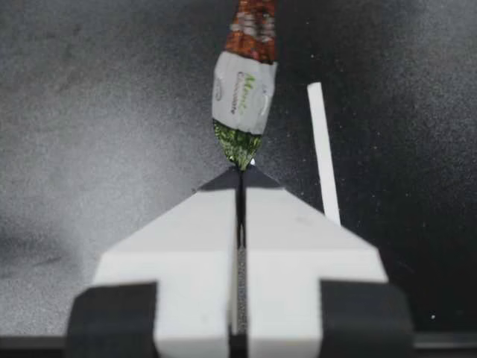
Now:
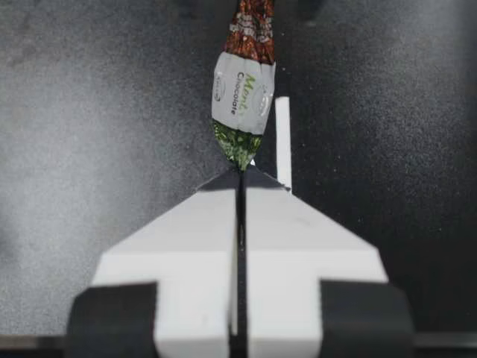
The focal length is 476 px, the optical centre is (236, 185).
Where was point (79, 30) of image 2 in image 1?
[116, 51]
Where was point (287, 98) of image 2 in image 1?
[319, 83]
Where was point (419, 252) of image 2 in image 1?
[476, 220]
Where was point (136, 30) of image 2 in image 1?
[168, 42]
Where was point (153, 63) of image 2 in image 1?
[186, 70]
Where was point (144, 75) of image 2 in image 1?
[179, 83]
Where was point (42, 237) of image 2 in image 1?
[100, 246]
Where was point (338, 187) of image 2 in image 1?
[381, 164]
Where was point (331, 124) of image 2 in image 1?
[366, 103]
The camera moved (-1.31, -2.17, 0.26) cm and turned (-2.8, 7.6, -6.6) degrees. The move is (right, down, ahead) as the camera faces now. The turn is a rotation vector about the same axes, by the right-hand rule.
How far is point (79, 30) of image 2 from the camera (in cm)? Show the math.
Match in image 1: (116, 51)
Lens distortion: small
Without the rotation = (116, 51) rotated by (2.8, -7.6, 6.6) degrees = (63, 2)
Disparity in y = 2 - 30 = -28 px
Pixels from centre = 2 - 185 = -183 px
Depth = (focal length × move down - pixels from centre × move ahead) / disparity = (476 × (-2.17) - (-183) × 0.26) / (-28) = (-1032.92 - (-47.58)) / (-28) = -985.34 / (-28) = 35.2 cm
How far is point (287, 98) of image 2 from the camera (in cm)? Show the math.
Match in image 1: (319, 83)
Lens distortion: small
Without the rotation = (319, 83) rotated by (2.8, -7.6, 6.6) degrees = (268, 67)
Disparity in y = 67 - 98 = -31 px
Pixels from centre = 67 - 185 = -118 px
Depth = (focal length × move down - pixels from centre × move ahead) / disparity = (476 × (-2.17) - (-118) × 0.26) / (-31) = (-1032.92 - (-30.68)) / (-31) = -1002.24 / (-31) = 32.3 cm
